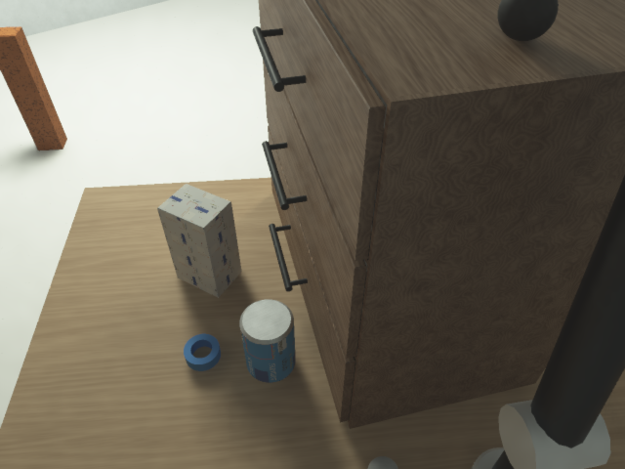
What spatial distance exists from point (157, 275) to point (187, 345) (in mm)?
176

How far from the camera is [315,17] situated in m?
0.450

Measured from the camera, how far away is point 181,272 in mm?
856

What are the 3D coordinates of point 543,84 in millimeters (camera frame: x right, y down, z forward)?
(162, -105, 353)

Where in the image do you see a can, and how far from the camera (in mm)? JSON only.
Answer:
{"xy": [269, 340], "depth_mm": 662}

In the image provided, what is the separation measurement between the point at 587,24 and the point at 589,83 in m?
0.093

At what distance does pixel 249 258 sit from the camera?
911mm

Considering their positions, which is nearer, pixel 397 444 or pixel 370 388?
pixel 370 388

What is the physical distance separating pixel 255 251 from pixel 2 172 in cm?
194.1

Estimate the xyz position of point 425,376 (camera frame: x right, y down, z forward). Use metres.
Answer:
(0.142, 0.179, 0.633)

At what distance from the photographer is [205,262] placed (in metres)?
0.791

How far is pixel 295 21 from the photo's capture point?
0.529m

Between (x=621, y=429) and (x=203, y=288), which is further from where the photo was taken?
(x=203, y=288)

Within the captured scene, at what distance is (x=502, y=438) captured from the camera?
53.0cm

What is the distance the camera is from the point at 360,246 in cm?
44.1

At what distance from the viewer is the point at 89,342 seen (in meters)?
0.786

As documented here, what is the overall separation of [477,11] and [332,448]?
54.6cm

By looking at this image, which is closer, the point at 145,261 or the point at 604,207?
the point at 604,207
